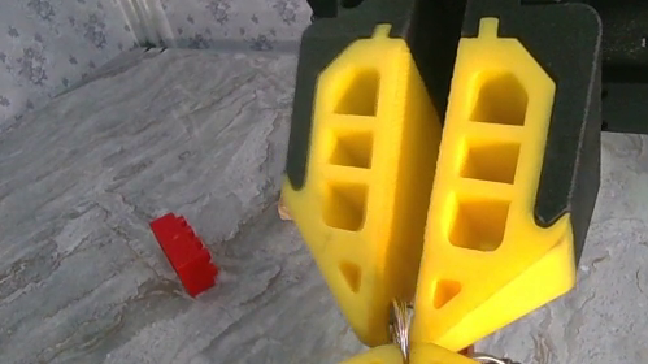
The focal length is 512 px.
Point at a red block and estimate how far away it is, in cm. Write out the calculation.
Location: (184, 252)
Edges: (169, 261), (201, 242)
Size in the image = √((201 - 169)² + (261 - 242)²) = 37 px
True size ≈ 2.5 cm
Distance from the camera = focal length · true size / size in the image = 512 · 2.5 / 37 = 34.6 cm
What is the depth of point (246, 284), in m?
0.371
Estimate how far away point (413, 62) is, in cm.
10.8
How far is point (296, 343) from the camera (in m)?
0.327
